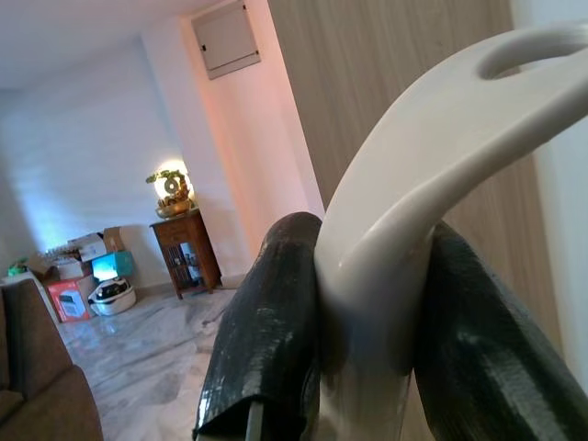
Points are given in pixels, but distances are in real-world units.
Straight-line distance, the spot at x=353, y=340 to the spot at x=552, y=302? Approximately 108.1 centimeters.
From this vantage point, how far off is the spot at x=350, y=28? Close to 87.4 centimeters.
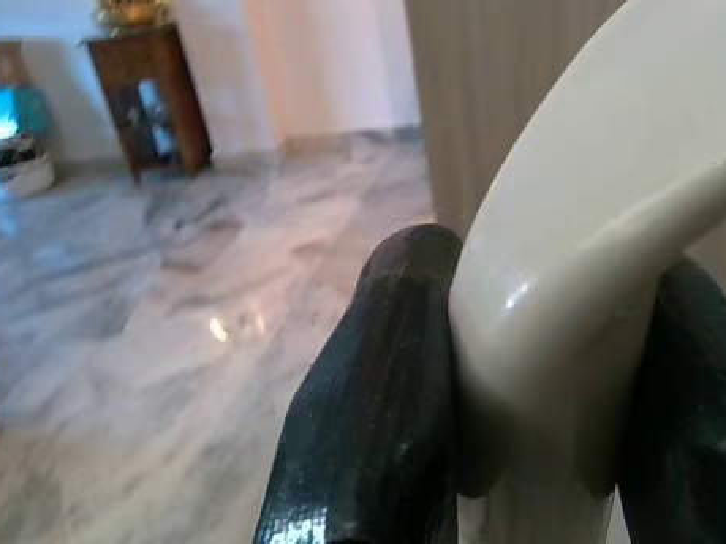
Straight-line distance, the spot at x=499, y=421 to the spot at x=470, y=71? Approximately 86.7 centimeters.
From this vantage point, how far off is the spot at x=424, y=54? Close to 87.4 centimeters.
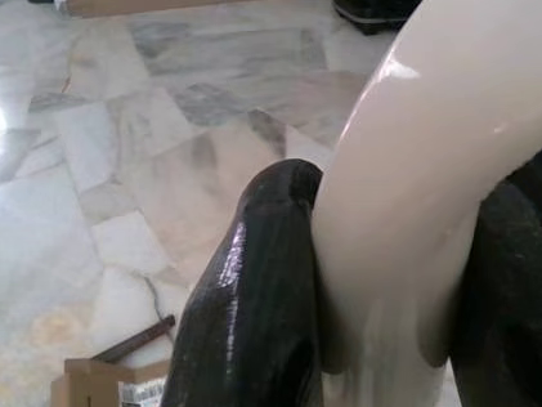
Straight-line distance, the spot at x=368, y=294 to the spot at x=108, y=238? Approximately 107.5 centimeters.
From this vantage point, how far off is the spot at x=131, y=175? Close to 122.3 centimeters.
